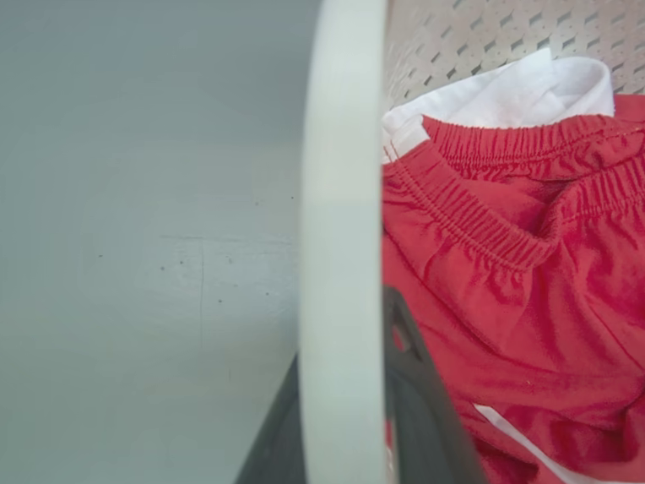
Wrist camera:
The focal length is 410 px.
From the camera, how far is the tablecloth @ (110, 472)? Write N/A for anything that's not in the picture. N/A
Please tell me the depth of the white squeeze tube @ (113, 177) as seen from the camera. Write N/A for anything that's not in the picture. N/A
